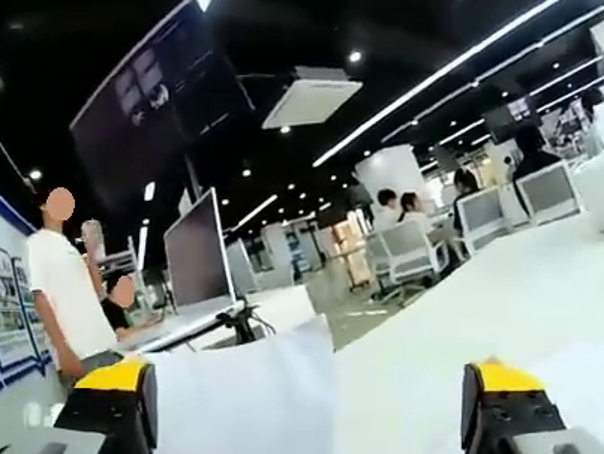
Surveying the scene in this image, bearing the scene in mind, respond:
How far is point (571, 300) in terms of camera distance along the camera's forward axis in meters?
0.306

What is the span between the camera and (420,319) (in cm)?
54.8

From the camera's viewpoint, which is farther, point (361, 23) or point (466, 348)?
point (361, 23)

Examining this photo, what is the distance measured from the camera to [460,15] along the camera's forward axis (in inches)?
105.96

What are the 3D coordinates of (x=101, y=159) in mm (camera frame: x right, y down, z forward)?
(-582, -194, 769)

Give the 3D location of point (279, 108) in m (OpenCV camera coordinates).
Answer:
(-0.245, -1.273, 3.233)

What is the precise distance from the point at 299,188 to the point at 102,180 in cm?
470.9

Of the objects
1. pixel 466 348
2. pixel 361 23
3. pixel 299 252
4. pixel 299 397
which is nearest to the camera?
pixel 299 397

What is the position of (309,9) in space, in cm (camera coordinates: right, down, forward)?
(5.7, -192.7, 232.7)

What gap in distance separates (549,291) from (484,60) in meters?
5.045

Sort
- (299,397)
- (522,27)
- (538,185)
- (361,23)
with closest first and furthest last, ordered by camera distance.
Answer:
(299,397) → (538,185) → (361,23) → (522,27)

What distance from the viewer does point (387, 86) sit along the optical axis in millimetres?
3992

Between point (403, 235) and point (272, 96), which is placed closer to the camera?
point (403, 235)

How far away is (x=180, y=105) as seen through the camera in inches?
25.46

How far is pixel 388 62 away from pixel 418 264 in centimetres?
250.5

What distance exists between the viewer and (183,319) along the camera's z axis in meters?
0.609

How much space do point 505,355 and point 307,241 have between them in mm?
4955

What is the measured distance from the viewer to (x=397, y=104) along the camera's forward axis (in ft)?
14.241

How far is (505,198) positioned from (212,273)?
8.457ft

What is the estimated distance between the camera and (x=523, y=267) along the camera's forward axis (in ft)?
1.801

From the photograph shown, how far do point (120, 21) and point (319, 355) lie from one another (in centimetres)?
263.4

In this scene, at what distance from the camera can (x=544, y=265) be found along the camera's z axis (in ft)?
1.603
